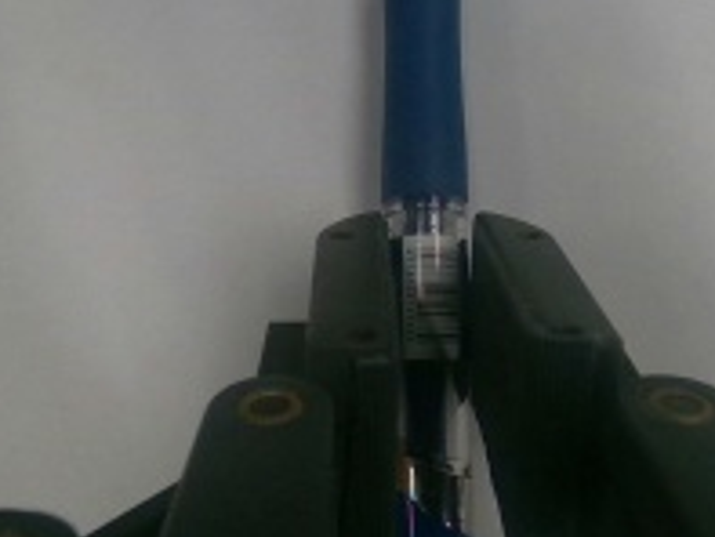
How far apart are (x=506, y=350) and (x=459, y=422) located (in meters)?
0.018

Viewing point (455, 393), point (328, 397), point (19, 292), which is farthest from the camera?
point (19, 292)

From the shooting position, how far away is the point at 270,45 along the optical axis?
0.391 feet

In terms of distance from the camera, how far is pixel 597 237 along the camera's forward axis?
11.8 cm

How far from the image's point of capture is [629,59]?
12.4 cm

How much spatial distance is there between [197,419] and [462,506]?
0.129 ft

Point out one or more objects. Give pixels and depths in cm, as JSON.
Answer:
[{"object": "blue pen", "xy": [422, 67], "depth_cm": 11.1}]

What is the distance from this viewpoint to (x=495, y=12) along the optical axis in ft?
0.404

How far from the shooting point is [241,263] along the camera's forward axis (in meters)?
0.113

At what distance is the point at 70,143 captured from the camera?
0.375 feet

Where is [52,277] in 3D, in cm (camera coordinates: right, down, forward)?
(-4.3, 0.1, 11.1)

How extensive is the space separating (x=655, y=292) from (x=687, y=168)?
0.067 ft

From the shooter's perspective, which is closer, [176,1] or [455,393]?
[455,393]

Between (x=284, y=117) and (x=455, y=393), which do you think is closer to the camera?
(x=455, y=393)

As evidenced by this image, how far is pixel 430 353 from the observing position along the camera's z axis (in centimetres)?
9.0

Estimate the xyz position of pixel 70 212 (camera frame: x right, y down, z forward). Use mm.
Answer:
(-41, -8, 113)

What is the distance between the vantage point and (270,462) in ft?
0.189

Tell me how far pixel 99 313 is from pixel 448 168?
5.3 centimetres
